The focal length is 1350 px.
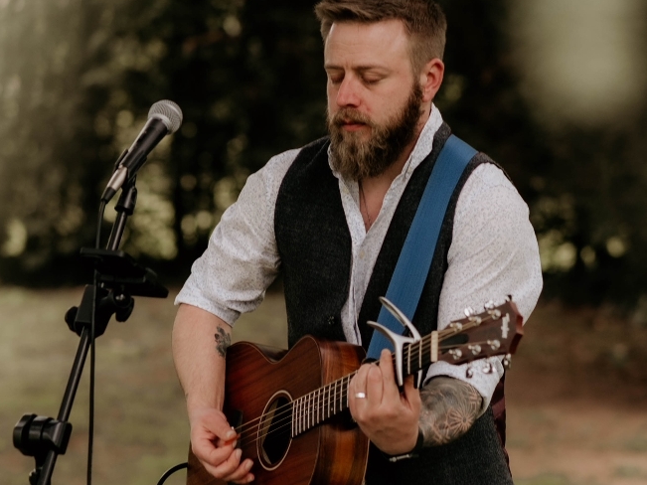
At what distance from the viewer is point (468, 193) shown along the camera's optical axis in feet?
8.85

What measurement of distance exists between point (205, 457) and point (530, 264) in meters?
0.80

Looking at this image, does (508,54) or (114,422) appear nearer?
(114,422)

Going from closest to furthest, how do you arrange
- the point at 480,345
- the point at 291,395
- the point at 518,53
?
the point at 480,345, the point at 291,395, the point at 518,53

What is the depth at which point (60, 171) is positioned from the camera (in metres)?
12.5

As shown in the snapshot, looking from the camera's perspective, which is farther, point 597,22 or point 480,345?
point 597,22

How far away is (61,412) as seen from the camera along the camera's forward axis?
2.77m

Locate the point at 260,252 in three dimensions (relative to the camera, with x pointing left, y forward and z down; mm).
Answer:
(139, 2990, 23)

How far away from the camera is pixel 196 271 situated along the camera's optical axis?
3.10 metres

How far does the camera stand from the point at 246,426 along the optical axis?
2982mm

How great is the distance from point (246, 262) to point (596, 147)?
693cm

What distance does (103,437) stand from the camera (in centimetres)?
840

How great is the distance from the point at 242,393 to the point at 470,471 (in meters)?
0.63

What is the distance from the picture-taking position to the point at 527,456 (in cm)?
788

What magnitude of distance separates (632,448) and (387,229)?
5483 millimetres

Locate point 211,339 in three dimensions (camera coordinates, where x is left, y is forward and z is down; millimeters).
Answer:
(254, 3039, 219)

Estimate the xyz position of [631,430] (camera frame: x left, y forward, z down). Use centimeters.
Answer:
(-189, 827, 116)

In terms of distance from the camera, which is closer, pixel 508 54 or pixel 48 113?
pixel 508 54

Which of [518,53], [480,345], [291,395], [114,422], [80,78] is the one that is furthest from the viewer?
[80,78]

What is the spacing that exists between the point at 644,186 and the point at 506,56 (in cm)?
181

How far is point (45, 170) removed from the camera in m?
12.5

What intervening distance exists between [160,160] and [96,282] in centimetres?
999

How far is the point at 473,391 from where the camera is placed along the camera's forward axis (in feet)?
8.14
